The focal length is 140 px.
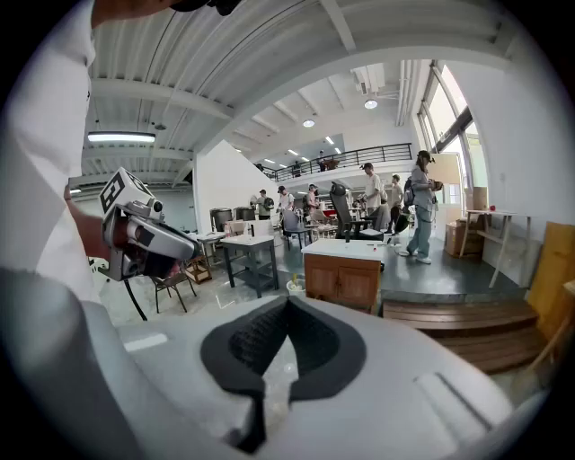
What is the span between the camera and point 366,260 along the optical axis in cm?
84.2

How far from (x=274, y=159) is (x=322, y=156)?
301.1cm

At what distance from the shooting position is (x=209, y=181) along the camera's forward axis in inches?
123.64

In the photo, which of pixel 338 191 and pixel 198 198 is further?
pixel 198 198

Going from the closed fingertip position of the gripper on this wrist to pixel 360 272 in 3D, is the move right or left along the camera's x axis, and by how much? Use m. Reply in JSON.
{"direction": "right", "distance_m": 0.518}

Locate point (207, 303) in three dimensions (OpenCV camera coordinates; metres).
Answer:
(-1.136, 1.030, 1.577)

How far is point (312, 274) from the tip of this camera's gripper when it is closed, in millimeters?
1086

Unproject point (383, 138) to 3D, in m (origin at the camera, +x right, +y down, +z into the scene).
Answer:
(4.325, -4.154, 4.786)

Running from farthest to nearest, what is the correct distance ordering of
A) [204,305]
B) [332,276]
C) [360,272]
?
[204,305] → [332,276] → [360,272]

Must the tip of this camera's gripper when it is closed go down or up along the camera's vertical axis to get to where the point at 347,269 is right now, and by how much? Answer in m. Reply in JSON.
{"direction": "down", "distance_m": 0.241}

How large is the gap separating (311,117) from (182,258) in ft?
27.226

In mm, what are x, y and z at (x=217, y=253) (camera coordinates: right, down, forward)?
(-1781, 618, 3142)

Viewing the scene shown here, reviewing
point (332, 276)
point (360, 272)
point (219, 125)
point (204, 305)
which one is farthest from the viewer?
point (219, 125)

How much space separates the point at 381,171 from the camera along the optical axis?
5.157 meters

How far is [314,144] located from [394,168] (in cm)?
424.7

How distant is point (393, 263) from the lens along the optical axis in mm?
1702

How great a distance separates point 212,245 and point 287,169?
667.7cm

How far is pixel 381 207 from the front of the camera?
1.836m

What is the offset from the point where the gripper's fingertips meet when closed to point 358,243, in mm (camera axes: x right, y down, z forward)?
(641, 74, 1054)

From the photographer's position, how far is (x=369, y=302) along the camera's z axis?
2.824ft

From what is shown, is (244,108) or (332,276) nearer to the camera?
(332,276)

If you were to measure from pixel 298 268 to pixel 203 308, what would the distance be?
144.1 centimetres

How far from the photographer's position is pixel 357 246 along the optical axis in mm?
1064

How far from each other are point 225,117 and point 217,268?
295.9 cm

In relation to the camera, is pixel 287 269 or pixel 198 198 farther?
pixel 198 198

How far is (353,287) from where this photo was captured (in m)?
0.923

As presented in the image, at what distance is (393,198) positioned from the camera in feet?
10.010
